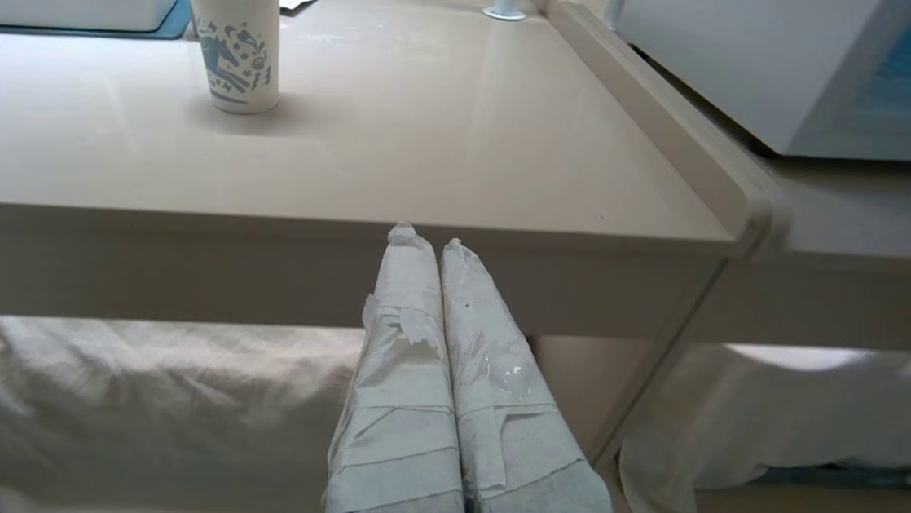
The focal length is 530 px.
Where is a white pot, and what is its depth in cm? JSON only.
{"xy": [243, 50], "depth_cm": 38.4}
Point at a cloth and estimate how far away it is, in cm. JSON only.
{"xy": [130, 435], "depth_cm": 64.0}
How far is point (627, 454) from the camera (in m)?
0.745
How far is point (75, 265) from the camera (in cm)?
34.0
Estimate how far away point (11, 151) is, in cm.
34.6
